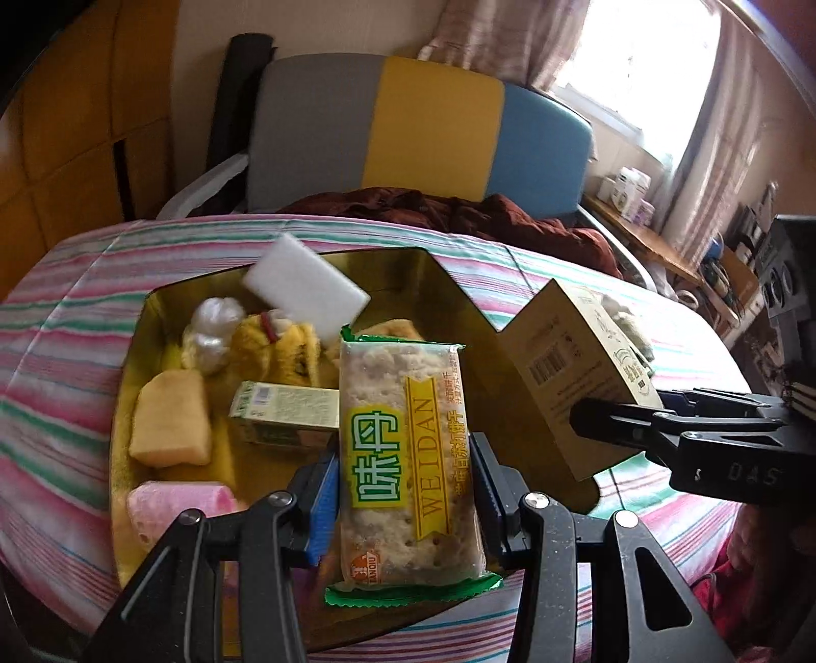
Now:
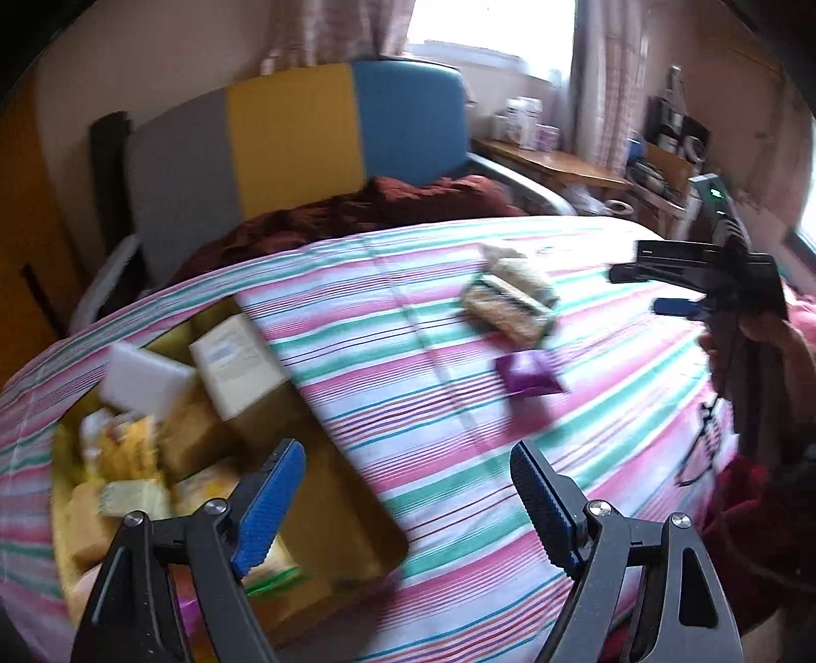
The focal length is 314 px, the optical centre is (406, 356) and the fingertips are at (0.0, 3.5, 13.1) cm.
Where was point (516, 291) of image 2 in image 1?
[632, 342]
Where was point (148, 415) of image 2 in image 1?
[307, 321]
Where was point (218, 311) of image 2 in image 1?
[393, 256]
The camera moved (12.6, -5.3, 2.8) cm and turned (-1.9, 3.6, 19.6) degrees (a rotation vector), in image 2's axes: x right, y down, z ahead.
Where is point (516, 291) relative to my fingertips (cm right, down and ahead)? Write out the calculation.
Match in image 1: (632, 342)
Lens distortion: too large to triangulate
Depth by eye ≈ 31.6 cm
Right of the camera ≈ 11.9 cm
Down from the camera ≈ -7.0 cm
From the fingertips = (right, down, depth) - fingertips = (11.9, -7.0, 31.6) - (0.0, 3.5, 13.1) = (11.9, -10.5, 18.5) cm
Between the fingers? no
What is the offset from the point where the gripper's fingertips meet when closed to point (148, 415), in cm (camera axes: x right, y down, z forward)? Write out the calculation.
Match in image 1: (307, 321)
Lens distortion: too large to triangulate
Depth by eye ≈ 20.6 cm
Right of the camera ≈ -23.0 cm
Down from the camera ≈ 5.2 cm
From the fingertips = (right, down, depth) - fingertips = (-23.0, 5.2, 20.6) - (0.0, 3.5, 13.1) = (-23.0, 1.7, 7.5) cm
Between the fingers? no
